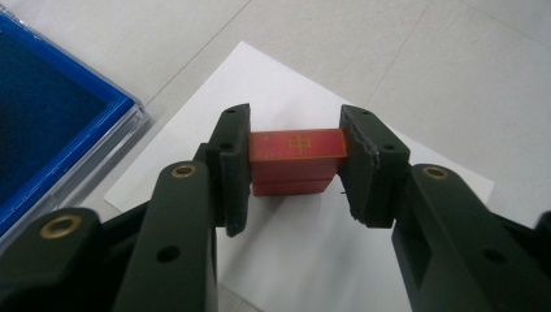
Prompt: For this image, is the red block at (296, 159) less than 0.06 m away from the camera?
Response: No.

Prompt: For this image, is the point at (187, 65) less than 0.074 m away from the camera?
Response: No.

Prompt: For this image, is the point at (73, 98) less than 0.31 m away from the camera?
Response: Yes.

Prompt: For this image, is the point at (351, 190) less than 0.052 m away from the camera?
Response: No.

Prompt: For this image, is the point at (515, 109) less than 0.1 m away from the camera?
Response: No.

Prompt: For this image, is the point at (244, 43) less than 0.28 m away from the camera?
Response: Yes.

